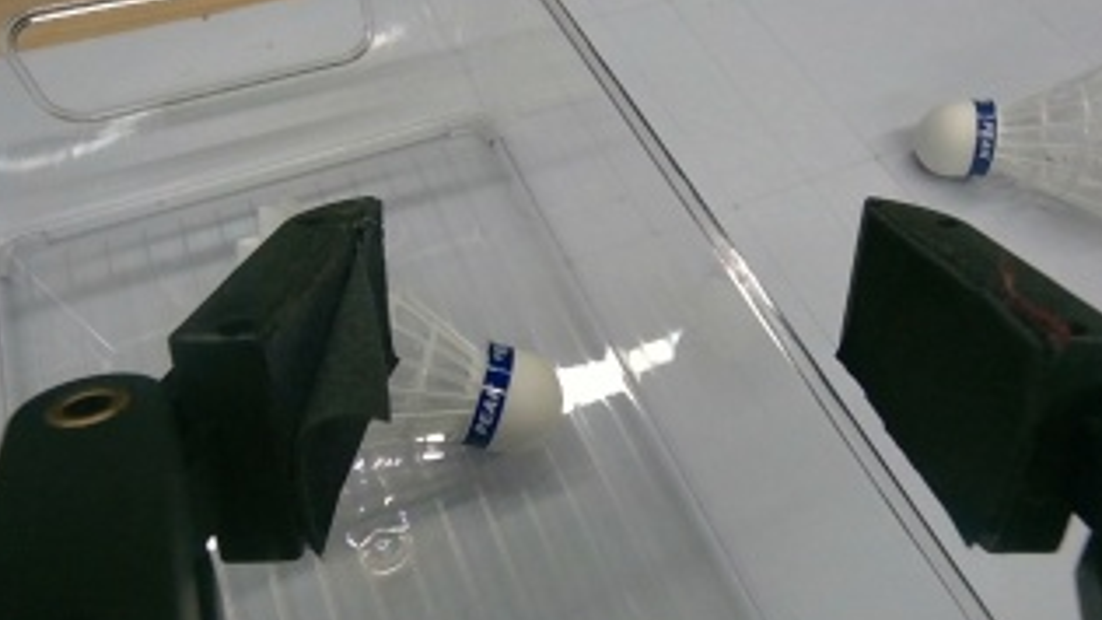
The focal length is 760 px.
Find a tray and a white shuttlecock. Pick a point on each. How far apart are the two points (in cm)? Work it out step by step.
Tray: at (680, 565), depth ≈ 18.9 cm
White shuttlecock: at (1096, 141), depth ≈ 23.2 cm
Difference in the image plane ≈ 17.6 cm
Depth difference = 23.2 - 18.9 = 4.3 cm
Straight-line distance = sqrt(difference in the image plane^2 + depth difference^2) = sqrt(17.6^2 + 4.3^2) = 18.1 cm
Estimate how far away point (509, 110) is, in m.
0.267
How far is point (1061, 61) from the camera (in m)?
0.310
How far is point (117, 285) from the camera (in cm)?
21.5
